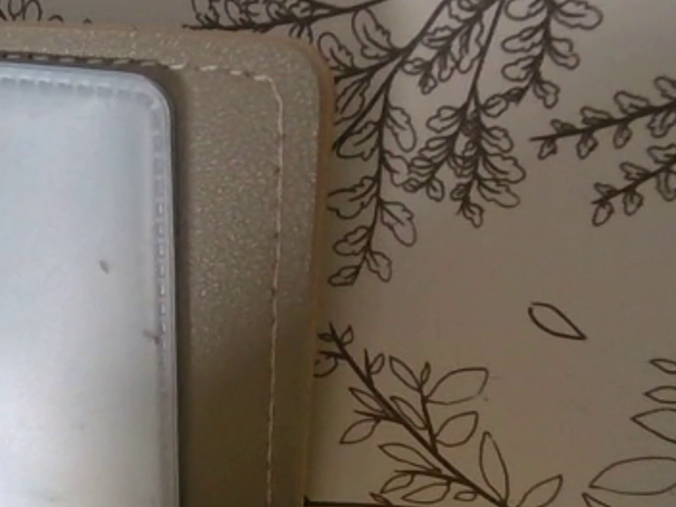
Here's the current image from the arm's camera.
> Taking depth into account, what's the distance between pixel (x=571, y=264) and pixel (x=406, y=456)?
[A] 5.1 centimetres
[B] 2.7 centimetres
[C] 18.6 centimetres
[D] 9.7 centimetres
B
> Depth of pixel (x=563, y=298) from the viewer?
[A] 7.4 centimetres
[B] 10.4 centimetres
A
> Is pixel (x=333, y=436) more than 4 centimetres from where the picture was taken?
[A] Yes
[B] No
A
> Pixel (x=333, y=436) from pixel (x=108, y=427), distance?
[A] 2.6 centimetres
[B] 1.3 centimetres
[C] 0.7 centimetres
A
> Need depth of pixel (x=89, y=400) from the camera.
[A] 2.1 centimetres
[B] 4.2 centimetres
[C] 8.4 centimetres
[D] 16.6 centimetres
C
> What's the 3D distance pixel (x=559, y=216) to pixel (x=563, y=298)?
0.8 centimetres.
> please estimate depth for pixel (x=406, y=456)
[A] 8.2 centimetres
[B] 11.8 centimetres
[C] 5.7 centimetres
[D] 16.9 centimetres
A
